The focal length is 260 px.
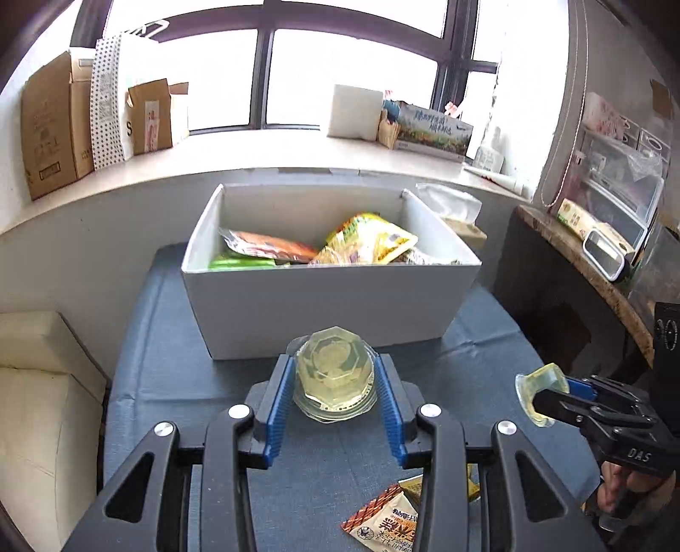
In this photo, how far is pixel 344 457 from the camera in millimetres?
203

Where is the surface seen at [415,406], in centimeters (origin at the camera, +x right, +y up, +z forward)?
(2.6, -3.7, 7.7)

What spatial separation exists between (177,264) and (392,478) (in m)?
0.421

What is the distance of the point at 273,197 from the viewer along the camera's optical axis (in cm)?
35.4

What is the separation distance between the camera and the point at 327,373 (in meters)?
0.104

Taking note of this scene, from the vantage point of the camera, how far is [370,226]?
348 millimetres

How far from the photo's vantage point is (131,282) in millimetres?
424

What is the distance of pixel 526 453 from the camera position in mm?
48

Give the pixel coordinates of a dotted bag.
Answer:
(104, 102)

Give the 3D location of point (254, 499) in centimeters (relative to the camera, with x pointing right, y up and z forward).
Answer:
(-6.8, -17.2, 16.2)

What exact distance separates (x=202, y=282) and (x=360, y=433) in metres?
0.195

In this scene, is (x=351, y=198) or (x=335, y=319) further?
(x=351, y=198)

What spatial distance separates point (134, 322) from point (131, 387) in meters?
0.101

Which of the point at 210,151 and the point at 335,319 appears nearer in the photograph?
the point at 335,319

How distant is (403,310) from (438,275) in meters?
0.052

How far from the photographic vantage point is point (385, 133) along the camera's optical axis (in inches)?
26.11

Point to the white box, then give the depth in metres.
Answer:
(323, 305), 0.234 metres

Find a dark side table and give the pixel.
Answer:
(595, 271)

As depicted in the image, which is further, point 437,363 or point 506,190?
point 506,190

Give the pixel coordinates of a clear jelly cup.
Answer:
(335, 374)

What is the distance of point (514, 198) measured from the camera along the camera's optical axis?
0.547m
